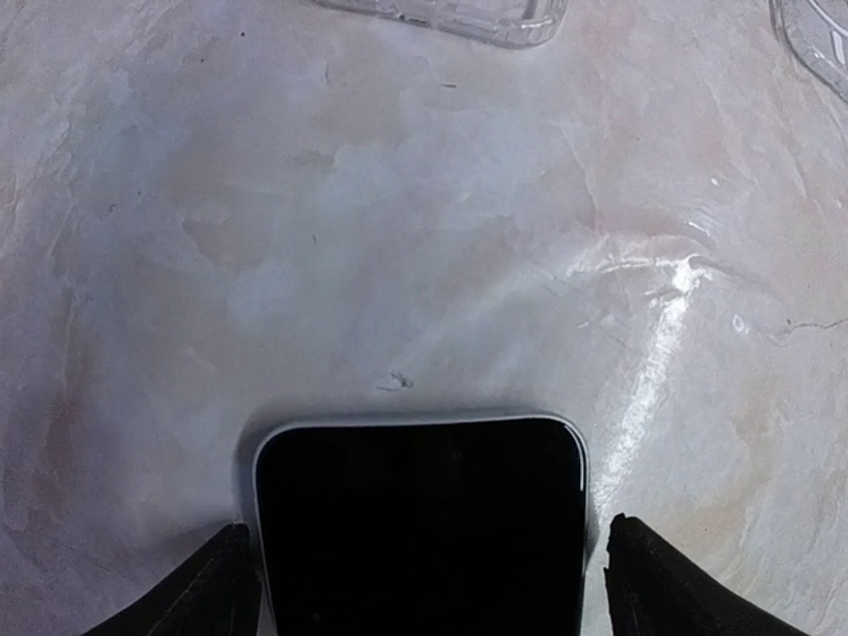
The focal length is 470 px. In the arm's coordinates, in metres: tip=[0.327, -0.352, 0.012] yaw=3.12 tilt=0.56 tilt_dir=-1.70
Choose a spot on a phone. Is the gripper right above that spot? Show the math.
Phone: at (422, 525)
Going straight down, the gripper lands at: (431, 550)
Error right in the image ~ -0.002 m
Error up in the image ~ 0.008 m
Image right, in the arm's axes = (cos(yaw), sin(yaw)) = (cos(3.12), sin(3.12)) = (-1.000, 0.022)
Image up, in the arm's axes = (-sin(yaw), cos(yaw)) = (-0.022, -1.000)
Move = error right * image right + error up * image up = -0.002 * (-1.000, 0.022) + 0.008 * (-0.022, -1.000) = (0.002, -0.008) m
Goal = tip + move = (0.327, -0.352) + (0.002, -0.008) = (0.329, -0.360) m
Distance to move = sqrt(0.002**2 + (-0.008)**2) = 0.008 m
Lined up (within 0.02 m)? 0.008 < 0.02, so yes
